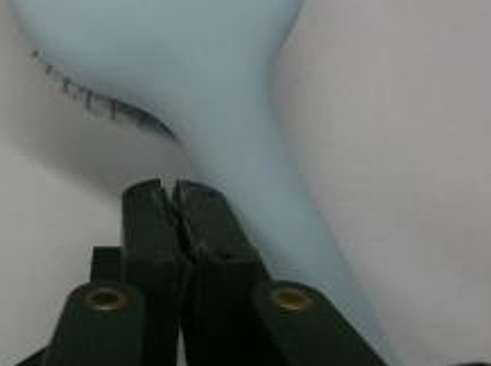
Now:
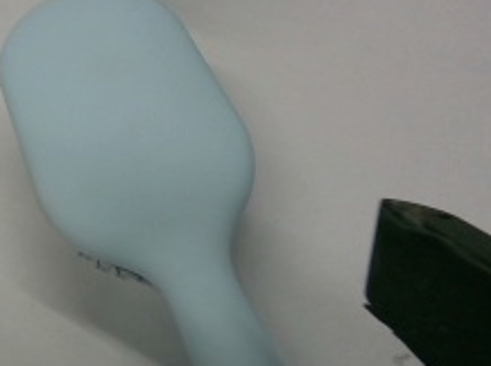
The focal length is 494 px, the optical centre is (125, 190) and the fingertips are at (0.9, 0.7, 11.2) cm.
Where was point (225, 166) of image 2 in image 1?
out of view
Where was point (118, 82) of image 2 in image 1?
out of view
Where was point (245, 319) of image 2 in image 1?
[283, 172]
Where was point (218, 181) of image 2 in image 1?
[261, 1]
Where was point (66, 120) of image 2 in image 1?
out of view
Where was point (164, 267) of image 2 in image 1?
[180, 102]
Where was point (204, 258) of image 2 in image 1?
[235, 94]
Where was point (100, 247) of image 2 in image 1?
[97, 75]
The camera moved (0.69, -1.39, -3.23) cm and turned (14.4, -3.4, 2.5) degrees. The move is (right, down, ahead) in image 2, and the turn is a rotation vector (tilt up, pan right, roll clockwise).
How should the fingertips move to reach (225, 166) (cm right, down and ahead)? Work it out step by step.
Match in image 1: out of view, so can't triangulate
Estimated depth ~ 14.7 cm
Right of the camera = (x - centre x) * depth / focal length = (225 - 125) * 14.7 / 494 = 3.0 cm
Down from the camera = (y - centre y) * depth / focal length = (166 - 190) * 14.7 / 494 = -0.7 cm
Offset = (right, down, depth) - fingertips = (3.0, -0.7, 14.7) - (0.9, 0.7, 11.2) = (2.1, -1.4, 3.5) cm
Is that point where the fingertips would close? no
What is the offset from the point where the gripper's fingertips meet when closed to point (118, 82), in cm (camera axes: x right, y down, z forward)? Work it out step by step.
Match in image 1: out of view, so can't triangulate
Estimated depth ~ 16.5 cm
Right of the camera = (x - centre x) * depth / focal length = (118 - 125) * 16.5 / 494 = -0.2 cm
Down from the camera = (y - centre y) * depth / focal length = (82 - 190) * 16.5 / 494 = -3.6 cm
Offset = (right, down, depth) - fingertips = (-0.2, -3.6, 16.5) - (0.9, 0.7, 11.2) = (-1.1, -4.3, 5.3) cm
Is that point where the fingertips would close? no
